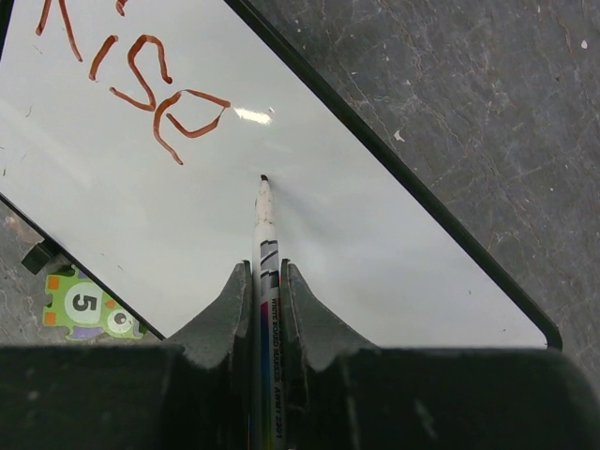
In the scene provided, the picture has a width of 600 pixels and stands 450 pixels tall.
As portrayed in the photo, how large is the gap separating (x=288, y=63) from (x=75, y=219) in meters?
0.17

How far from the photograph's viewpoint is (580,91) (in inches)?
15.18

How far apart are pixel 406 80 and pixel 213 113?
0.727ft

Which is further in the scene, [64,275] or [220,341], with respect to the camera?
[64,275]

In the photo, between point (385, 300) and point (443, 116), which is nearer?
point (385, 300)

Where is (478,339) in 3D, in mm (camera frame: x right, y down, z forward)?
(85, 55, 199)

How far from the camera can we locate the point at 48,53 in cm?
18.9

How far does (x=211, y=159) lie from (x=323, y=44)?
189 millimetres

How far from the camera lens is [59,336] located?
28.6cm

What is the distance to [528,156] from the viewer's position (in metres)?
0.37

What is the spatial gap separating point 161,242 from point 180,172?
0.05 metres

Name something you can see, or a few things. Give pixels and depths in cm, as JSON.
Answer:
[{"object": "board", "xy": [160, 216], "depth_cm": 22.2}, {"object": "lettering", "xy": [132, 62], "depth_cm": 17.8}, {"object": "whiteboard marker", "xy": [264, 226], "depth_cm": 15.4}]

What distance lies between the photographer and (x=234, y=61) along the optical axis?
0.16 m

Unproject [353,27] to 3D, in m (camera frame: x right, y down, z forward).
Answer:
(0.043, -0.162, 0.335)

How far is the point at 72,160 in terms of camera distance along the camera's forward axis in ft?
0.72

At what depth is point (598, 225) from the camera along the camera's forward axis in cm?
39.2

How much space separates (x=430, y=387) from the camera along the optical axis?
3.3 cm

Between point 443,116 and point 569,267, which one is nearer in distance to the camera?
point 443,116
